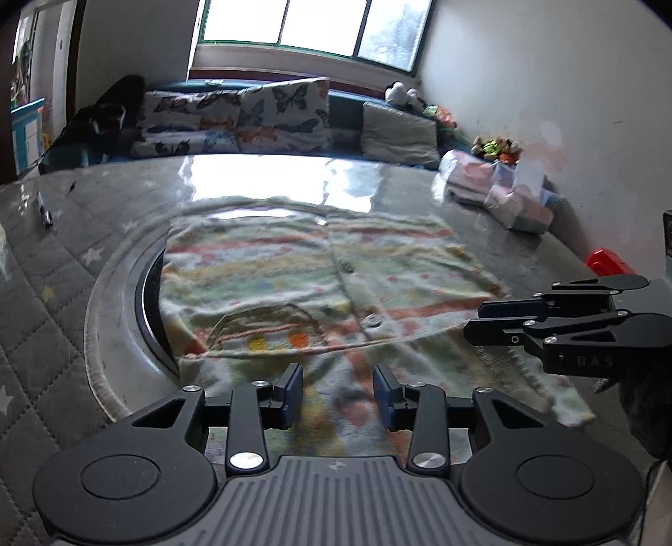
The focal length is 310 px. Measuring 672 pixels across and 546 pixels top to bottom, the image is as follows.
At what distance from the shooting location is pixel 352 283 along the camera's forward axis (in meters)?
0.269

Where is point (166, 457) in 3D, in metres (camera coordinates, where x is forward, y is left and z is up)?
(0.052, 0.037, -0.039)

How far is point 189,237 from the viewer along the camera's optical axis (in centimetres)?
27.5

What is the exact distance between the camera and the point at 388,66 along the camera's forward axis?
2.560m

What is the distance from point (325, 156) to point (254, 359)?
1776 mm

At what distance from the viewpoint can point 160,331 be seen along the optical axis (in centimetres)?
19.1

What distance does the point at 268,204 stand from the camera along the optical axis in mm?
366

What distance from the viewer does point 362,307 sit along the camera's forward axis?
0.245 m

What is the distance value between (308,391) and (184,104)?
1825 millimetres

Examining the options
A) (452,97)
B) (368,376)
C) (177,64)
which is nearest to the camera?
(368,376)

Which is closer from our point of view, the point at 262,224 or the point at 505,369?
the point at 505,369

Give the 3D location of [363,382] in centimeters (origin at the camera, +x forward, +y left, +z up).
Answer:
(16.9, -1.5, -6.2)

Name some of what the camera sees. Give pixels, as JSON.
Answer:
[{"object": "grey quilted star cover", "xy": [38, 294]}, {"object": "pen", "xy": [44, 210]}]

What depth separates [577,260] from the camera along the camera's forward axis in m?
0.501

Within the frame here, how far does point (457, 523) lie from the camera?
1.47 inches

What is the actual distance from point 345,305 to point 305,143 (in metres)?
1.725

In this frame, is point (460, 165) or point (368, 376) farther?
point (460, 165)

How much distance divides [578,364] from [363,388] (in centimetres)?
12.0
